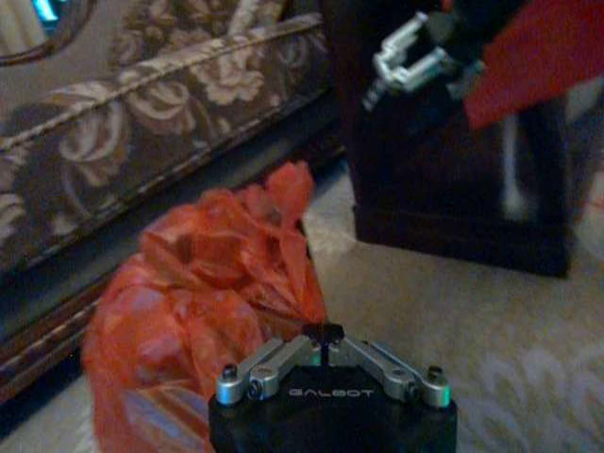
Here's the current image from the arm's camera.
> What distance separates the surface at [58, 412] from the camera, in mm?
roughly 675 mm
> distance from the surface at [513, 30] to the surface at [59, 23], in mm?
roughly 1798 mm
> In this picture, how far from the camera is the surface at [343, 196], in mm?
roughly 1078 mm
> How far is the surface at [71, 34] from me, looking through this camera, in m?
roughly 1.40 m
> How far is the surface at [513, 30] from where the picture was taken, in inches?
roughly 18 in
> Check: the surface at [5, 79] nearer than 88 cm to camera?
no
